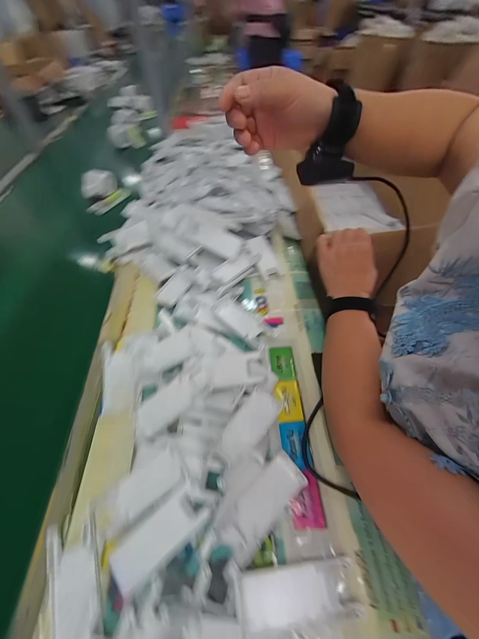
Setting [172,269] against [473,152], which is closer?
[473,152]

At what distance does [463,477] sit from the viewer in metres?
0.183

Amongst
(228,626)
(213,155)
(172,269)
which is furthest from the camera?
(213,155)

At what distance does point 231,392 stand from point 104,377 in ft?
0.581

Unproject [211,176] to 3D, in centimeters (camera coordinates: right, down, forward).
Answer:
(-6.0, -30.4, 55.0)

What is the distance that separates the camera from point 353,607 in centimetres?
21.9

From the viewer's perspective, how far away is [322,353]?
0.371m

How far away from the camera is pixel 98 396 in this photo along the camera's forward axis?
340mm

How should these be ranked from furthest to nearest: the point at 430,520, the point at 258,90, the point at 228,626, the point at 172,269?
the point at 172,269, the point at 258,90, the point at 228,626, the point at 430,520

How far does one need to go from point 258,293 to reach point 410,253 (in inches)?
10.92

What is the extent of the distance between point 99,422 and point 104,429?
0.013 meters

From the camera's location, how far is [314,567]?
0.774 feet

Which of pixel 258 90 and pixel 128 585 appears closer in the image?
pixel 128 585

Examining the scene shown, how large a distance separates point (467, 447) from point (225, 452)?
0.673ft

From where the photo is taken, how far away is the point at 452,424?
19.6 centimetres

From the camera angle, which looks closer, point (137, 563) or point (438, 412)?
point (438, 412)

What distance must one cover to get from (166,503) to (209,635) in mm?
97

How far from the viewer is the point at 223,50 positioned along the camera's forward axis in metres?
1.948

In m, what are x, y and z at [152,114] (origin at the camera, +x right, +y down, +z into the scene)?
(-0.345, -0.811, 1.025)

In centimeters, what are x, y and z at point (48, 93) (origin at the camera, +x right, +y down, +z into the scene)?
(-84.8, -99.9, 114.7)

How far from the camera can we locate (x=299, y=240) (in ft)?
1.730

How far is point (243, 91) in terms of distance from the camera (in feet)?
0.840

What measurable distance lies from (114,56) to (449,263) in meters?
2.715
